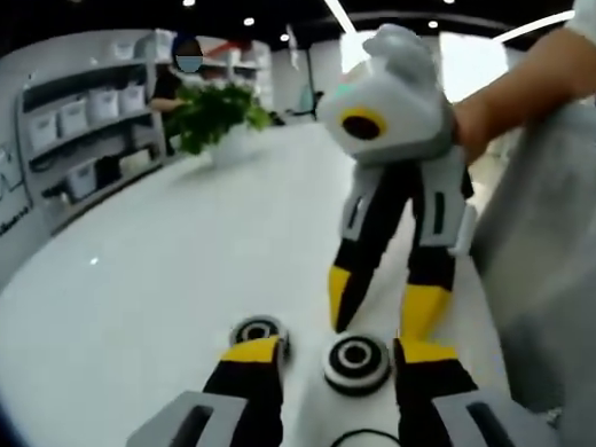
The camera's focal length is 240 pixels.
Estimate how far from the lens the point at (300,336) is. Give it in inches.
6.5
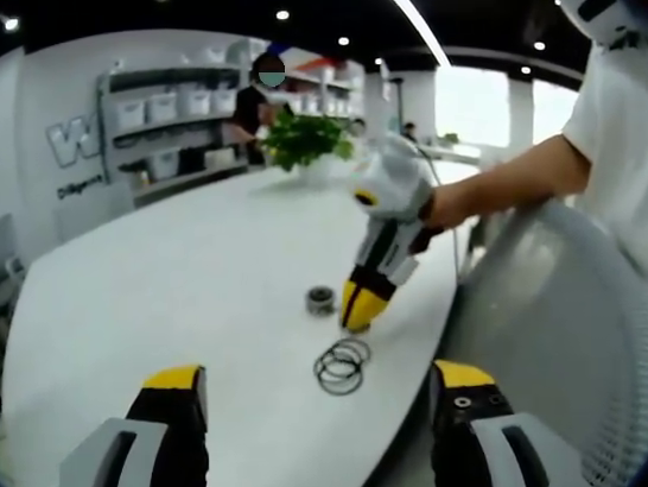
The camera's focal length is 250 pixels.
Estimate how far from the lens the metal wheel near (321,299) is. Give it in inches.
12.6
